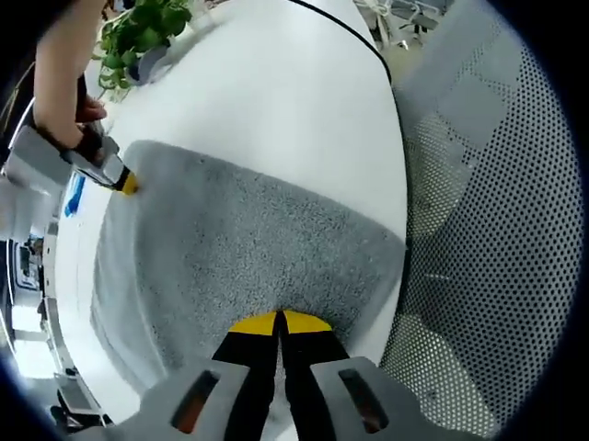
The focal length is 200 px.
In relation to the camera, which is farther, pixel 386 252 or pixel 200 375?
pixel 386 252

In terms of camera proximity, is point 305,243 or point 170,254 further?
point 170,254

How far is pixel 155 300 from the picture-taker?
133 millimetres

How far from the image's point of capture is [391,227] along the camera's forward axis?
4.58 inches

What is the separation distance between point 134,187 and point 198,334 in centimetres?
17.8

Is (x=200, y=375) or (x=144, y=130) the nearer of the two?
(x=200, y=375)

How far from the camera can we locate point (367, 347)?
0.103 meters

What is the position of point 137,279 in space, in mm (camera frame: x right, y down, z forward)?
(-144, 54, 141)

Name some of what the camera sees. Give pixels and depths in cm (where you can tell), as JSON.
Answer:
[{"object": "perforated mesh chair", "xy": [488, 230]}, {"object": "potted green plant", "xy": [143, 32]}, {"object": "grey terry towel", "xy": [230, 248], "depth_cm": 13.0}, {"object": "white table", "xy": [276, 92], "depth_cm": 16.7}]

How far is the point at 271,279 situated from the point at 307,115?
0.137 metres

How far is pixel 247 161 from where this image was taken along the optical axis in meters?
0.154

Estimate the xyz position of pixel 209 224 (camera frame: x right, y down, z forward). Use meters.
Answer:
(-0.058, 0.001, 0.138)

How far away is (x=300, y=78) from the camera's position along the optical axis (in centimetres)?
16.5

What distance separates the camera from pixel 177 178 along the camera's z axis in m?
0.158

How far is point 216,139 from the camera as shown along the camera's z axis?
170mm

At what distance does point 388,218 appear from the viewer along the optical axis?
0.387ft

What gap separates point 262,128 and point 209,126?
68 millimetres

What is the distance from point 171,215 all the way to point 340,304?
5.91 inches
